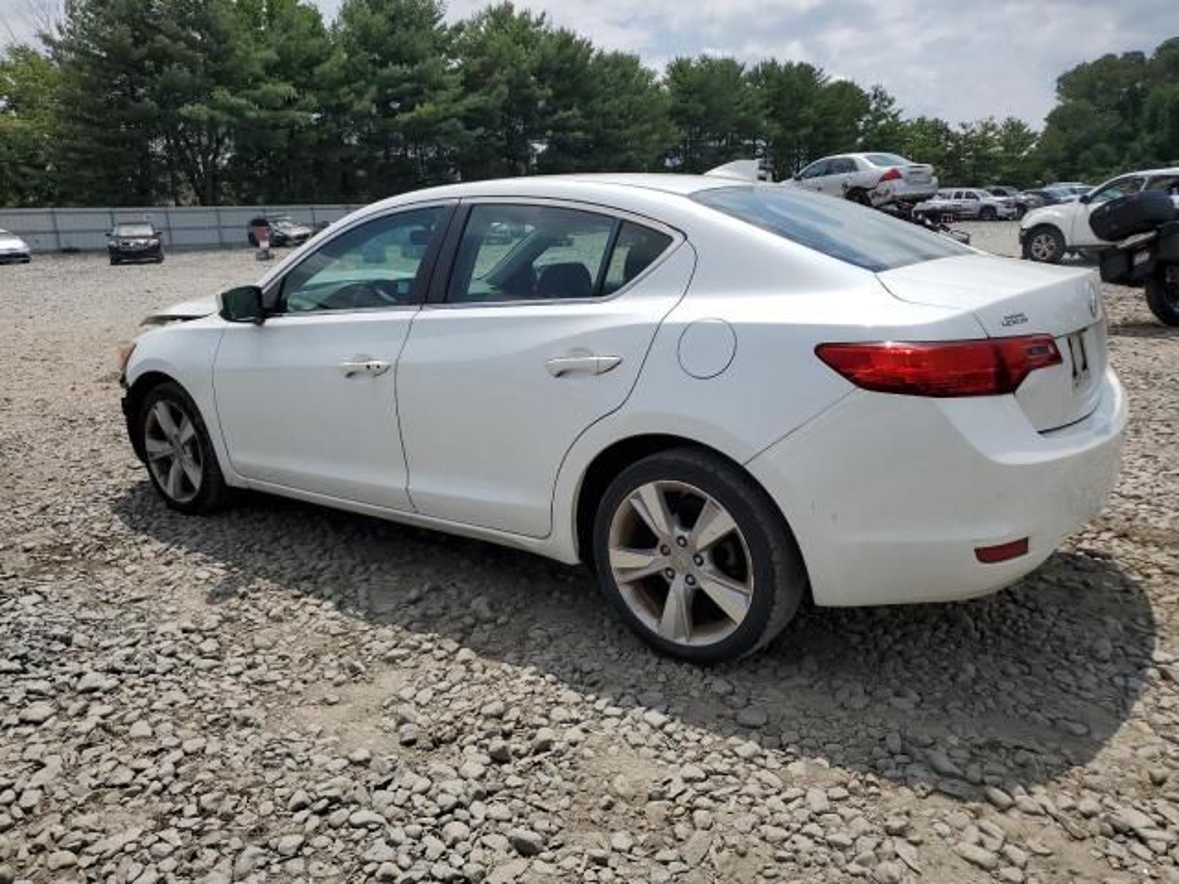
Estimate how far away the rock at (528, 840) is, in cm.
237.7
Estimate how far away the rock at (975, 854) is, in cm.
225.0
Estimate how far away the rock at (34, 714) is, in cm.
303.1
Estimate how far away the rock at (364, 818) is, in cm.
248.6
